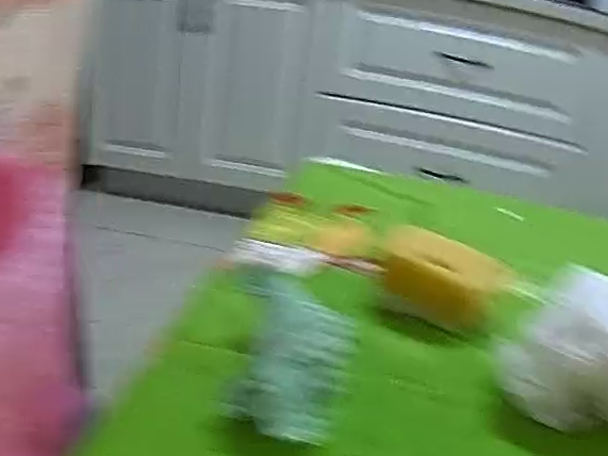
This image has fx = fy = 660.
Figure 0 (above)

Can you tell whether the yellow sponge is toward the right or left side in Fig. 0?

right

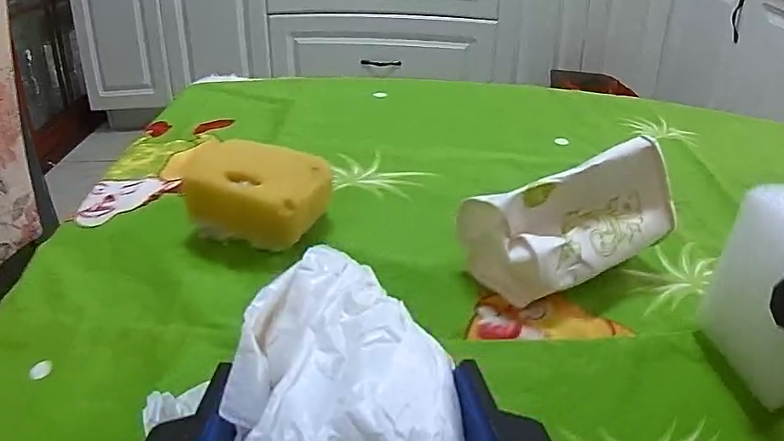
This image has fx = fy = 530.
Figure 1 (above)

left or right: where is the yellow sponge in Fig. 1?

left

